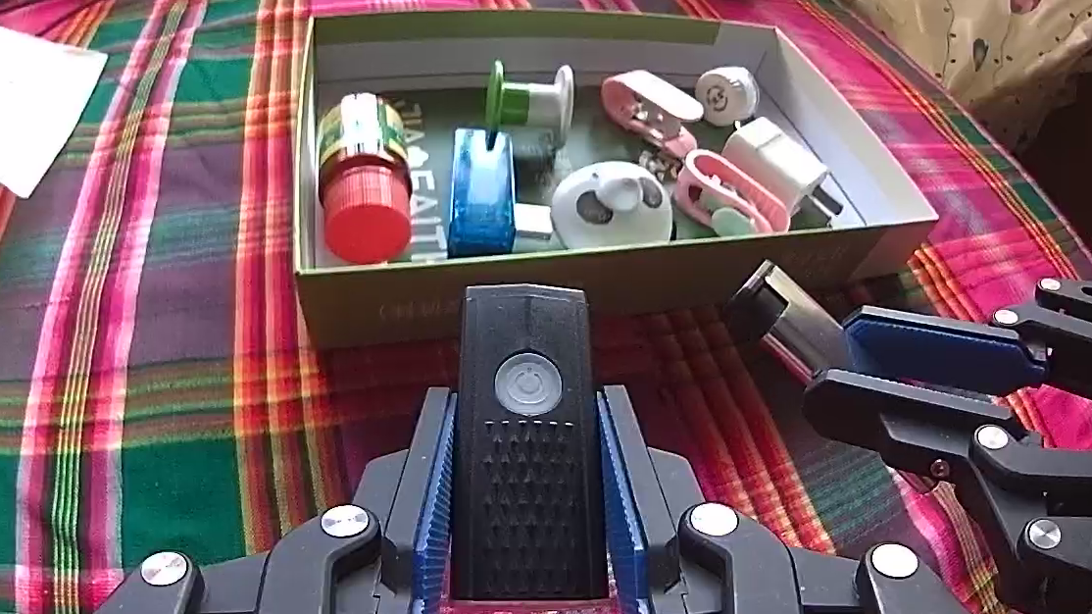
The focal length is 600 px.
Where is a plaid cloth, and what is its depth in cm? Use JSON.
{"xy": [19, 412], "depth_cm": 13.7}
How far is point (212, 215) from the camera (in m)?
0.202
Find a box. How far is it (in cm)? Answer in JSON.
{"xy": [416, 58], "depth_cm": 26.5}
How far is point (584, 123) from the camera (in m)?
0.265
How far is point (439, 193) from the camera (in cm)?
22.2
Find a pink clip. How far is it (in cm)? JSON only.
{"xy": [639, 102], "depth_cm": 25.8}
